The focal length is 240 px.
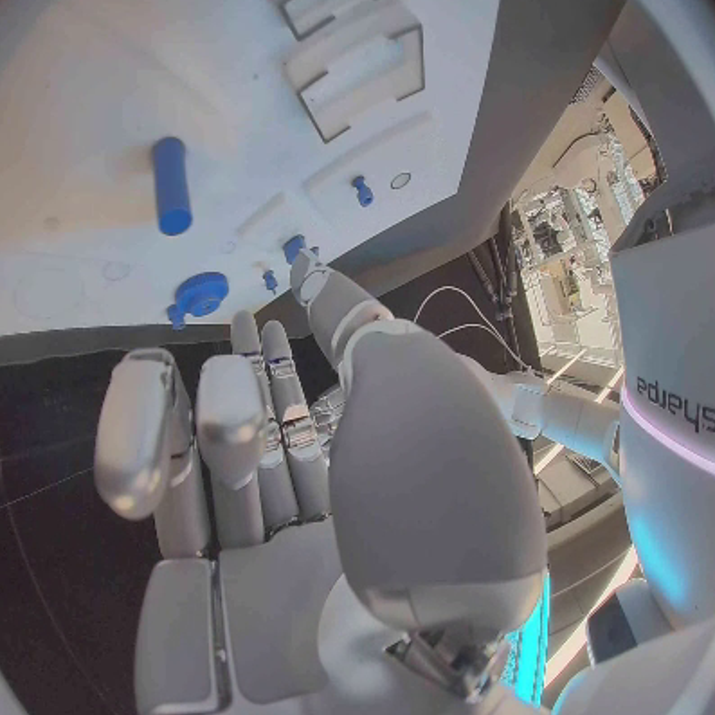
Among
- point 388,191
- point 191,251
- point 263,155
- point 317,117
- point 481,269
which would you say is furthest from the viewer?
point 481,269

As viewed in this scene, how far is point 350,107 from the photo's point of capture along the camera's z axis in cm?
11.0

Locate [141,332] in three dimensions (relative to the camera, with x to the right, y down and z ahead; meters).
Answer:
(-0.274, -0.030, 0.233)

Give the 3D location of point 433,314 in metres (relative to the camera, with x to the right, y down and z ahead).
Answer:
(0.230, -0.106, 0.717)

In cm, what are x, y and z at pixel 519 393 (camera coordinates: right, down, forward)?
(34.4, 5.7, 44.8)

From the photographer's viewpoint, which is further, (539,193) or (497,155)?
(539,193)

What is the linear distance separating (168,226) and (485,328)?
2.547 ft

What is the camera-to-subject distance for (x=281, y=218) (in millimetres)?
201

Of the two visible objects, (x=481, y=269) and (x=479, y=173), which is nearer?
(x=479, y=173)

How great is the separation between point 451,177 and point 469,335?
0.521m

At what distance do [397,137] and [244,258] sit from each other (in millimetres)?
173

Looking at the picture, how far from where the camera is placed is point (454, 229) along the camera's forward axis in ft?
1.436

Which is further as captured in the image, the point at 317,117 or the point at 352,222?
the point at 352,222

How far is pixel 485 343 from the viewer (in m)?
0.700

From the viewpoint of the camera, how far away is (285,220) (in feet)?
0.675

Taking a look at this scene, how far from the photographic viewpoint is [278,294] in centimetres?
36.3

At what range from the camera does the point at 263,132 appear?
11.8 centimetres

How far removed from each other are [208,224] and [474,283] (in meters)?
0.718

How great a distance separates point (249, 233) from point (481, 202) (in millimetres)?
372

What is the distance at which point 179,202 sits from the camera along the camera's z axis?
81mm

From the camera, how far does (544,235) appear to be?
7.544 feet

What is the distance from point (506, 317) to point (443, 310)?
200 mm

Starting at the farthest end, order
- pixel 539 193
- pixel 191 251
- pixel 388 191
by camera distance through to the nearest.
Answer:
pixel 539 193, pixel 388 191, pixel 191 251
